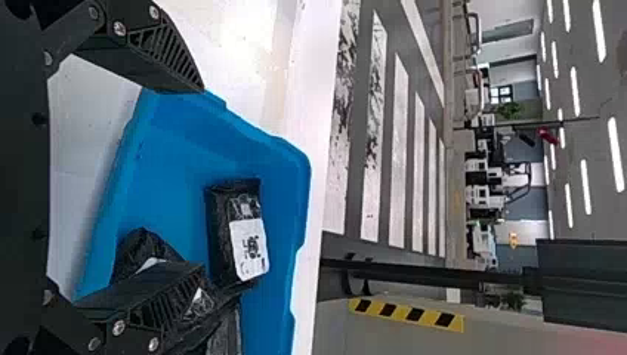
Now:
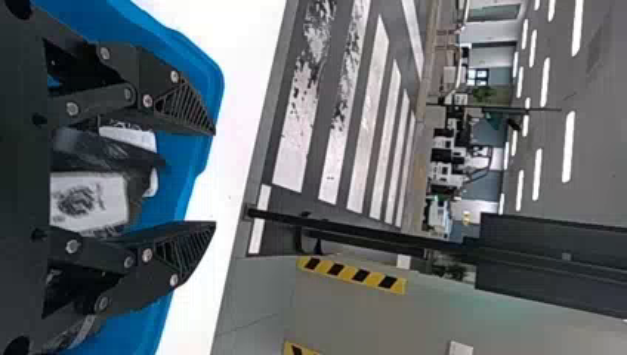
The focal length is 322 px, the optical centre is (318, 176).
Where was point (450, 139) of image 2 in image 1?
[483, 161]
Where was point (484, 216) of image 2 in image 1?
[539, 243]
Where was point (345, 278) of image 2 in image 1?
[399, 319]
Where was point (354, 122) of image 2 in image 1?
[385, 158]
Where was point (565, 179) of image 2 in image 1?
[619, 189]
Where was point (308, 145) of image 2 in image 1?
[345, 187]
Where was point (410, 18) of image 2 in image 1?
[424, 49]
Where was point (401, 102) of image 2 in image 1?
[428, 132]
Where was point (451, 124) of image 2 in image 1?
[482, 146]
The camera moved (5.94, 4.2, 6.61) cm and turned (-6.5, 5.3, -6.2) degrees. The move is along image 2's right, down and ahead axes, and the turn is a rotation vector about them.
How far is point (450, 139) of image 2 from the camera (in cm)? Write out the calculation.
Same point in image 1: (483, 161)
Lens distortion: small
Without the rotation = (483, 161) rotated by (6.5, -5.3, 6.2) degrees = (451, 141)
Parallax in y = 141 - 139 = 2 px, too small to triangulate
Estimated depth ≈ 879.8 cm
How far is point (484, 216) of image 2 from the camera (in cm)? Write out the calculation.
Same point in image 1: (539, 243)
Lens distortion: small
Without the rotation = (539, 243) rotated by (6.5, -5.3, 6.2) degrees = (488, 223)
Parallax in y = 223 - 216 = 7 px, too small to triangulate
Estimated depth ≈ 141.9 cm
